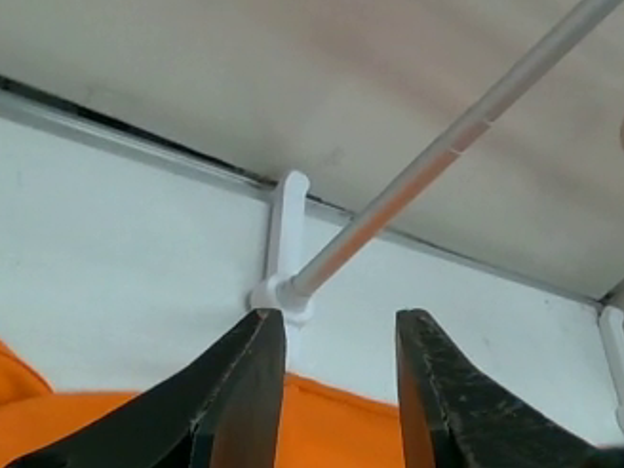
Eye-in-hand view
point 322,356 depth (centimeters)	72.3
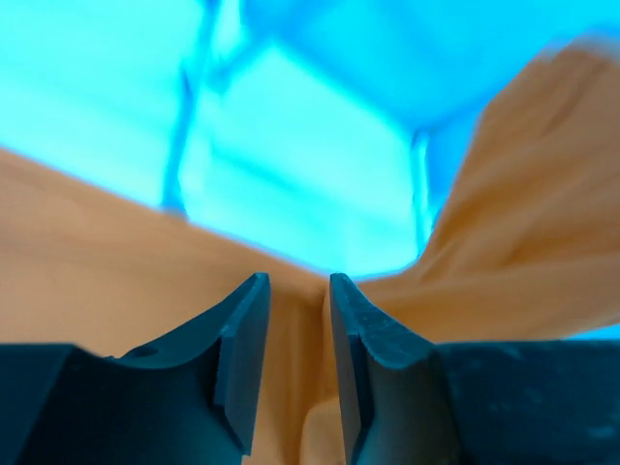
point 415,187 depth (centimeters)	85.9
